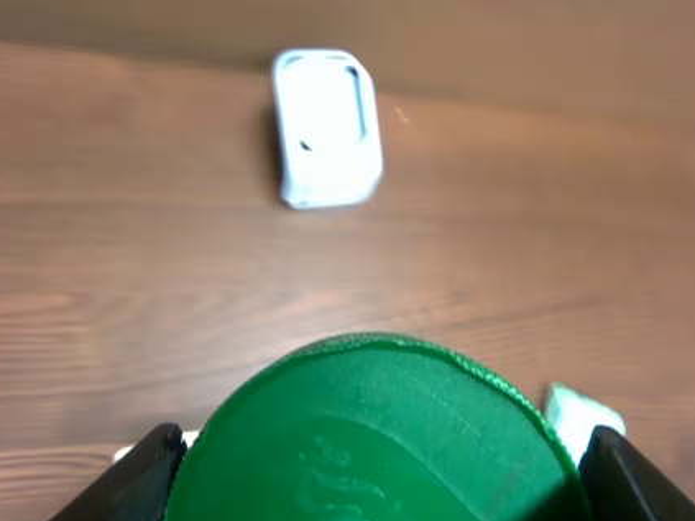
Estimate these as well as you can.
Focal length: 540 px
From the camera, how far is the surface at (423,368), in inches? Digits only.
3.2
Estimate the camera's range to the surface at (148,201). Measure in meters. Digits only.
0.497
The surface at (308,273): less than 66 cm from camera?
Yes.
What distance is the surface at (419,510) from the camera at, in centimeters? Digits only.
7.6
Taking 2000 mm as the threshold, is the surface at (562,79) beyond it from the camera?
No.
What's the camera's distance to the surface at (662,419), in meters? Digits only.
0.568
